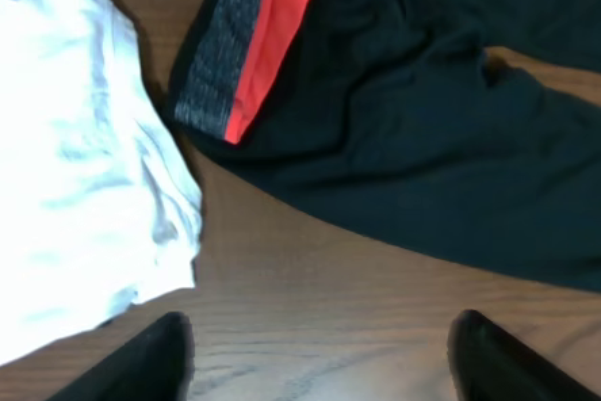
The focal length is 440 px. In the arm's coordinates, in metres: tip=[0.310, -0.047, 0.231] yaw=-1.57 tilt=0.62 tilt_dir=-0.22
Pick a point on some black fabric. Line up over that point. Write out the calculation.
Black fabric: pixel (414, 144)
Where the gripper would land: (270, 269)
Error right in the image ≈ 0.112 m
Error up in the image ≈ 0.099 m
Image right, in the arm's axes = (cos(yaw), sin(yaw)) = (cos(-1.57), sin(-1.57)) = (0.001, -1.000)
Image up, in the arm's axes = (-sin(yaw), cos(yaw)) = (1.000, 0.001)
Move = error right × image right + error up × image up = 0.112 × (0.001, -1.000) + 0.099 × (1.000, 0.001) = (0.099, -0.112) m
Goal = tip + move = (0.310, -0.047) + (0.099, -0.112) = (0.409, -0.159) m
Distance to move = √(0.099² + (-0.112)²) = 0.149 m
Lined up to begin with (within 0.02 m)? 0.149 ≥ 0.02, so no
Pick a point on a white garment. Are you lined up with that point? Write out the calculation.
White garment: pixel (43, 222)
Where the gripper would land: (270, 269)
Error right in the image ≈ -0.132 m
Error up in the image ≈ 0.029 m
Image right, in the arm's axes = (cos(yaw), sin(yaw)) = (cos(-1.57), sin(-1.57)) = (0.001, -1.000)
Image up, in the arm's axes = (-sin(yaw), cos(yaw)) = (1.000, 0.001)
Move = error right × image right + error up × image up = -0.132 × (0.001, -1.000) + 0.029 × (1.000, 0.001) = (0.029, 0.132) m
Goal = tip + move = (0.310, -0.047) + (0.029, 0.132) = (0.339, 0.085) m
Distance to move = √(0.029² + 0.132²) = 0.135 m
Lined up (within 0.02 m)? 0.135 ≥ 0.02, so no
